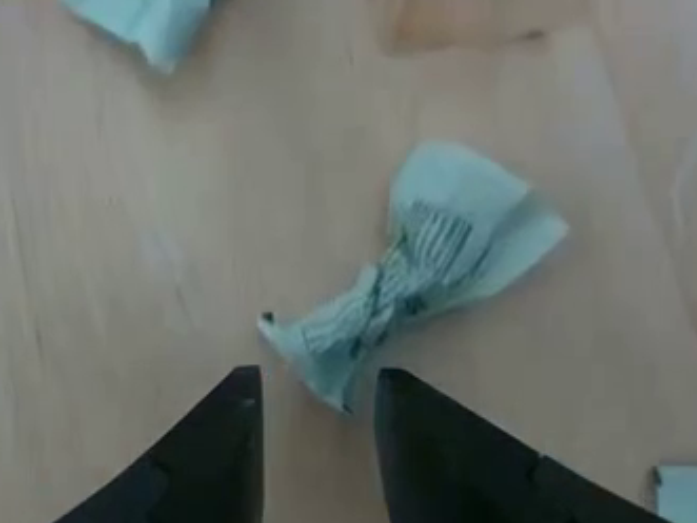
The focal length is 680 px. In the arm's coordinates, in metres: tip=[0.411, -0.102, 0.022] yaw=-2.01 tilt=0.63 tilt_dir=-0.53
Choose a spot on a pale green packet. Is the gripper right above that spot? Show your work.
Pale green packet: at (476, 228)
Spot straight below the gripper: (320, 399)
Error right in the picture ≈ 0.026 m
Error up in the picture ≈ 0.028 m
Picture right, in the arm's axes = (cos(yaw), sin(yaw)) = (cos(-2.01), sin(-2.01)) = (-0.425, -0.905)
Picture up, in the arm's axes = (-sin(yaw), cos(yaw)) = (0.905, -0.425)
Move = error right × picture right + error up × picture up = 0.026 × (-0.425, -0.905) + 0.028 × (0.905, -0.425) = (0.014, -0.035) m
Target = tip + move = (0.411, -0.102) + (0.014, -0.035) = (0.425, -0.137) m
Distance to move = √(0.014² + (-0.035)²) = 0.038 m
Lined up (within 0.02 m)? 0.038 ≥ 0.02, so no
